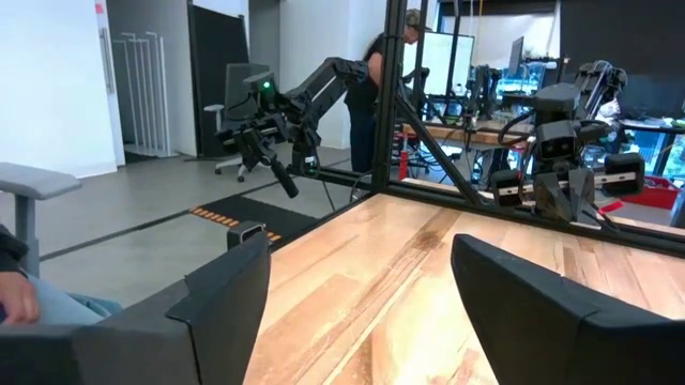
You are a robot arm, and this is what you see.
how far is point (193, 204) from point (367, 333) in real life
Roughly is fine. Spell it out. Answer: nine feet
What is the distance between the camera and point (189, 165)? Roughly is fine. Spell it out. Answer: thirteen feet
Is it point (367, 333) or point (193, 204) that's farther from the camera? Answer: point (193, 204)
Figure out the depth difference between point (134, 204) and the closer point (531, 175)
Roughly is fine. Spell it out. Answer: seven feet
